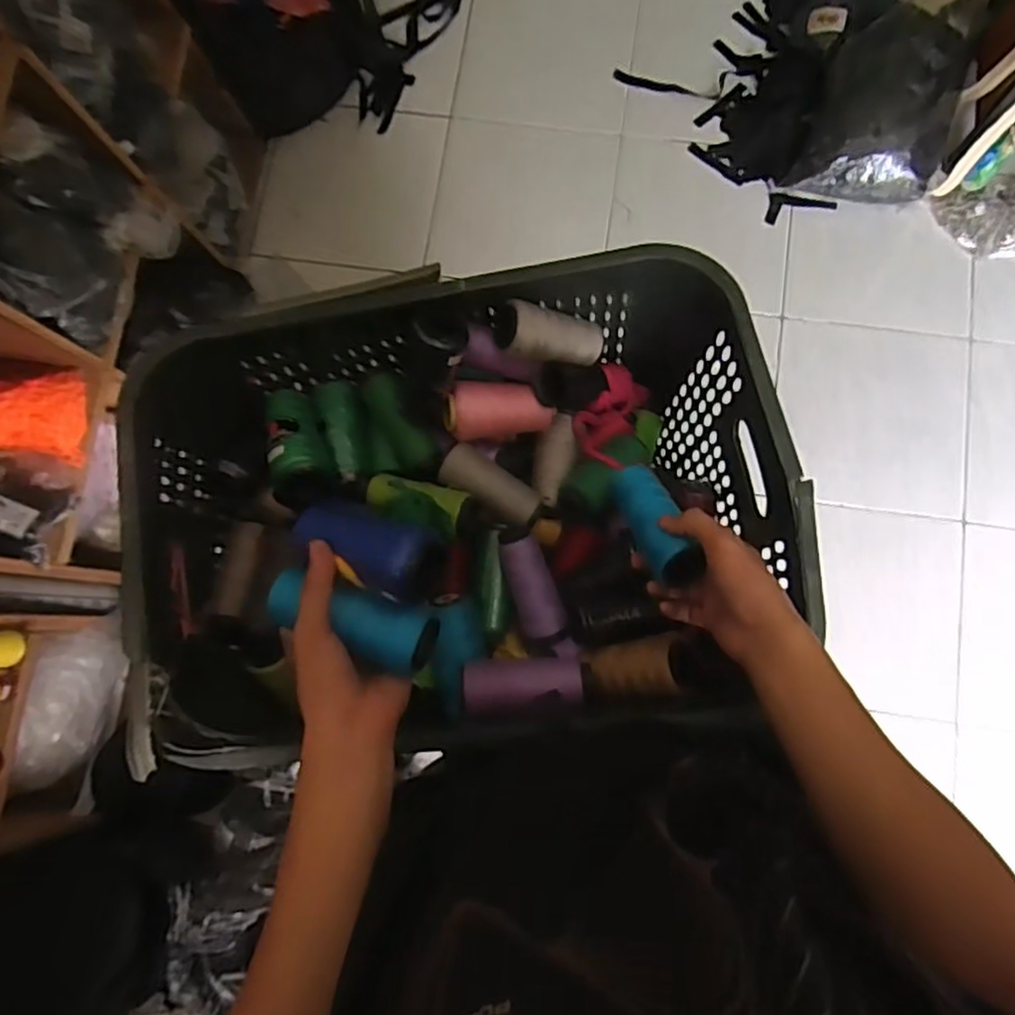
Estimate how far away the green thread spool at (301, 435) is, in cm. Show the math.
Opposite edges: (276, 390), (307, 493)
Real size ≈ 10.8 cm
Size in pixels = √((307 − 276)² + (493 − 390)²) = 108 px
Focal length ≈ 680 px
Distance from the camera = focal length × real size / size in pixels = 680 × 10.8 / 108 = 68.0 cm
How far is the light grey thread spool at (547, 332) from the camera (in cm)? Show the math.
Opposite edges: (491, 316), (605, 348)
Real size ≈ 11.7 cm
Size in pixels = √((605 − 491)² + (348 − 316)²) = 118 px
Distance from the camera = focal length × real size / size in pixels = 680 × 11.7 / 118 = 67.4 cm
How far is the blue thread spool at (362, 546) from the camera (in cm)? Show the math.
Opposite edges: (295, 520), (441, 575)
Real size ≈ 10.5 cm
Size in pixels = √((441 − 295)² + (575 − 520)²) = 156 px
Distance from the camera = focal length × real size / size in pixels = 680 × 10.5 / 156 = 45.8 cm
